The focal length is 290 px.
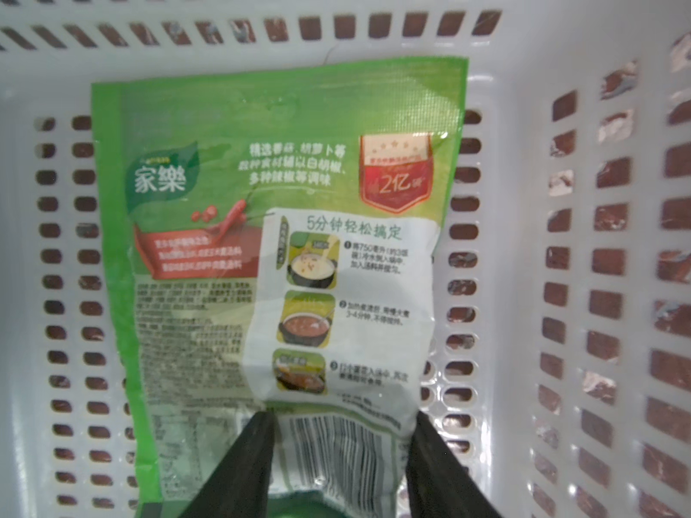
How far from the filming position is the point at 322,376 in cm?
8.4

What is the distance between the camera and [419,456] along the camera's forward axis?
0.251 feet

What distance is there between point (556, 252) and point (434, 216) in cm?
3.8

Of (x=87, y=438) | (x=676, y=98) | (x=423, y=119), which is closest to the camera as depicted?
(x=676, y=98)

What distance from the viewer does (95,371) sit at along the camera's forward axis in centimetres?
11.4

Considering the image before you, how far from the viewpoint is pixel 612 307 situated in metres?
0.077

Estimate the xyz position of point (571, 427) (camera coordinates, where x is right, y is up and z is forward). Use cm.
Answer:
(6.7, -4.7, 8.8)

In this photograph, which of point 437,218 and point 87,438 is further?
point 87,438

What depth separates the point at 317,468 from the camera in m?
0.088

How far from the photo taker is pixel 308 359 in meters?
0.084

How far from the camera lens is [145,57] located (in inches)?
3.63

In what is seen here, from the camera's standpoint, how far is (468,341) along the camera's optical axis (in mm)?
111

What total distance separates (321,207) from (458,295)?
0.190 ft

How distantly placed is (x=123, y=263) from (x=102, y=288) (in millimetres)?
22

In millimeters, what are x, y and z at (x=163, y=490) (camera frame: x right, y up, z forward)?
(-69, -82, 108)

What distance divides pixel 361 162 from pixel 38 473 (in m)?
0.177

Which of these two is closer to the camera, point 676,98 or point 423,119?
point 676,98

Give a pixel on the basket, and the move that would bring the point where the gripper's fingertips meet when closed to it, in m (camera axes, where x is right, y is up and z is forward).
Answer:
[519, 58], offset (0.055, 0.107, -0.006)
